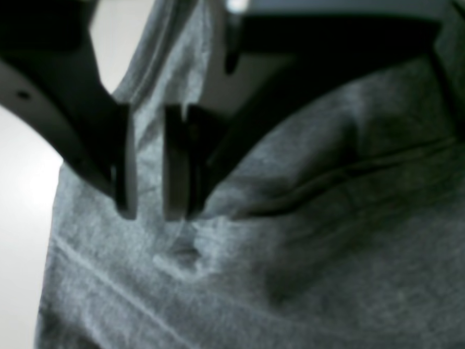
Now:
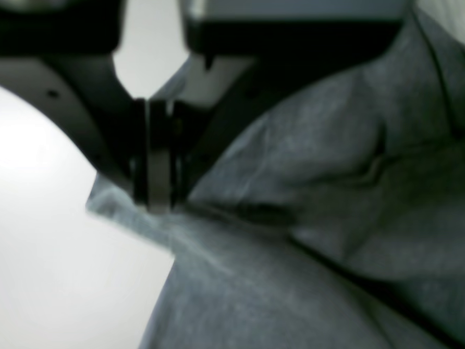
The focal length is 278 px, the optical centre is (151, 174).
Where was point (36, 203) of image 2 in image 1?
[30, 276]
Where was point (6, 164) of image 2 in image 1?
[7, 236]
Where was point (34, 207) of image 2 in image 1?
[29, 280]
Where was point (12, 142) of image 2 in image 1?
[10, 215]
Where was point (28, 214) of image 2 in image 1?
[25, 287]
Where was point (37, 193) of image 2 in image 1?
[30, 265]
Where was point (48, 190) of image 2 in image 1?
[38, 263]
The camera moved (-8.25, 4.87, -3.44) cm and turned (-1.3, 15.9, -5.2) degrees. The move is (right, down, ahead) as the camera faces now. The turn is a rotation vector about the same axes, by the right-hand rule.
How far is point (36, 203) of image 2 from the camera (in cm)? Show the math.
Same point in image 1: (30, 276)
Lens distortion: small
Without the rotation = (30, 276) rotated by (1.3, -15.9, 5.2) degrees = (-87, 270)
Shift in x = -87 - 36 = -123 px
Pixels from centre = -87 - 151 = -238 px
Depth = (focal length · move right - pixels from centre · move ahead) / shift = (278 · (-8.25) - (-238) · (-3.44)) / (-123) = (-2293.5 - 818.72) / (-123) = -3112.22 / (-123) = 25.3 cm
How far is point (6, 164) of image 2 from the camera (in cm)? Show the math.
Same point in image 1: (7, 236)
Lens distortion: small
Without the rotation = (7, 236) rotated by (1.3, -15.9, 5.2) degrees = (-116, 222)
Shift in x = -116 - 6 = -122 px
Pixels from centre = -116 - 151 = -267 px
Depth = (focal length · move right - pixels from centre · move ahead) / shift = (278 · (-8.25) - (-267) · (-3.44)) / (-122) = (-2293.5 - 918.48) / (-122) = -3211.98 / (-122) = 26.3 cm
